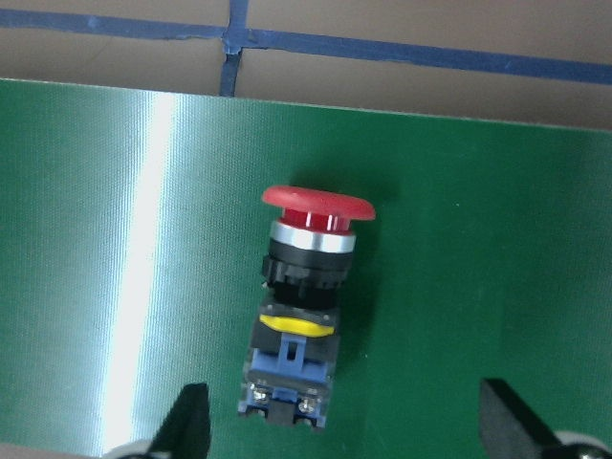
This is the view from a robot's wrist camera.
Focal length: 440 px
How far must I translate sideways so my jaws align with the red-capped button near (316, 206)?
left 0.010 m
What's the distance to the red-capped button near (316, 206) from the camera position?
about 0.143 m
